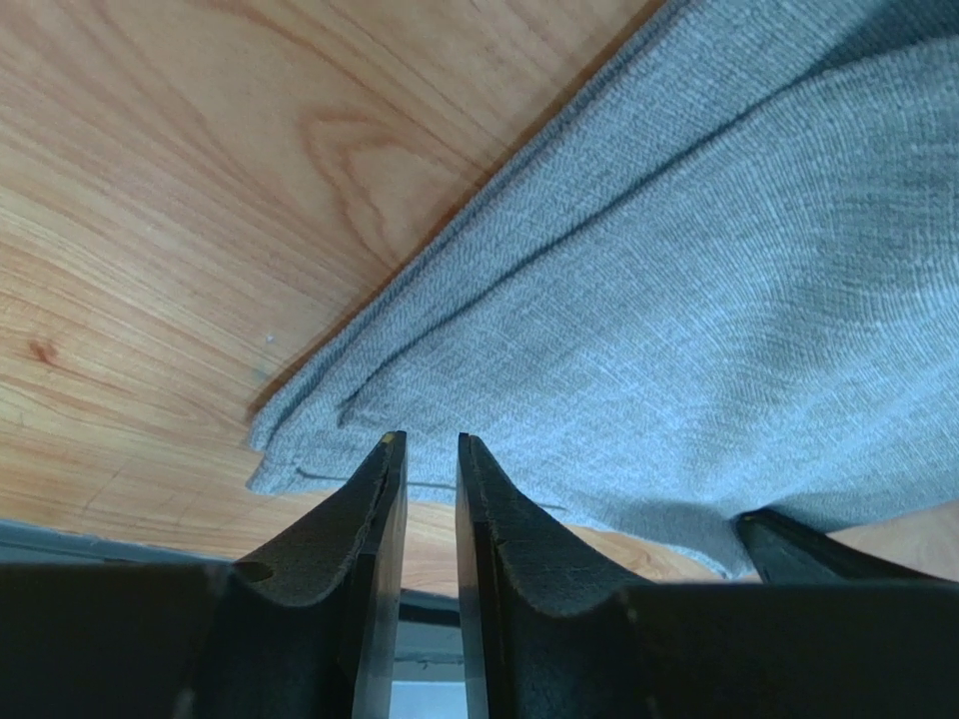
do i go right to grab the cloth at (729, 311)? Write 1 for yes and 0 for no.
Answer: 1
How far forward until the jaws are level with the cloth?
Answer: Estimated 1.2 in.
